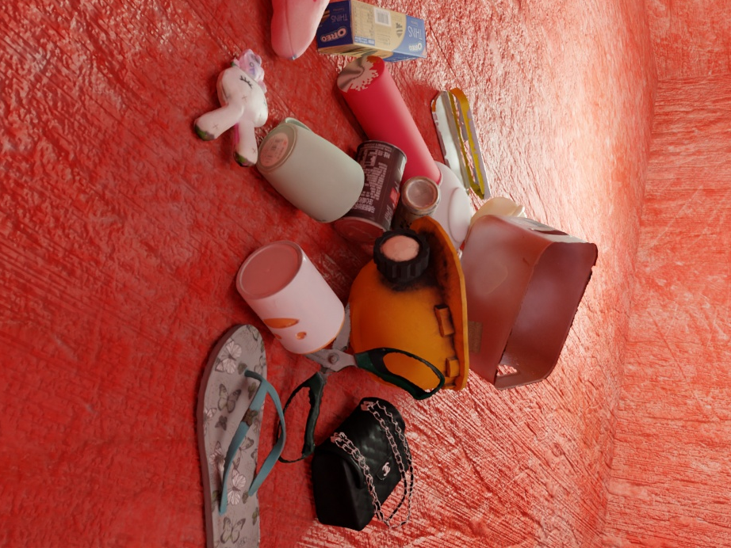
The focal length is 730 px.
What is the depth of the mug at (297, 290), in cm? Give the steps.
Edge pixels: (255, 249), (331, 343)
True size parallel to the image plane ≈ 13.2 cm
Apparent size = √((331 - 255)² + (343 - 249)²) = 121 px
Depth = focal length × true size / apparent size = 730 × 13.2 / 121 = 79.6 cm
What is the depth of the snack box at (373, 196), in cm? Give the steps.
Edge pixels: (389, 143), (357, 243)
True size parallel to the image plane ≈ 13.8 cm
Apparent size = √((389 - 357)² + (243 - 143)²) = 105 px
Depth = focal length × true size / apparent size = 730 × 13.8 / 105 = 95.9 cm
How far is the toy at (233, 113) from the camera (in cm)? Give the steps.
Edge pixels: (247, 49), (247, 166)
True size parallel to the image plane ≈ 12.0 cm
Apparent size = 166 - 49 = 117 px
Depth = focal length × true size / apparent size = 730 × 12.0 / 117 = 74.9 cm
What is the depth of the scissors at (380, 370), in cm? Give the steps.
Edge pixels: (387, 347), (292, 463)
True size parallel to the image plane ≈ 17.5 cm
Apparent size = √((387 - 292)² + (463 - 347)²) = 150 px
Depth = focal length × true size / apparent size = 730 × 17.5 / 150 = 85.2 cm
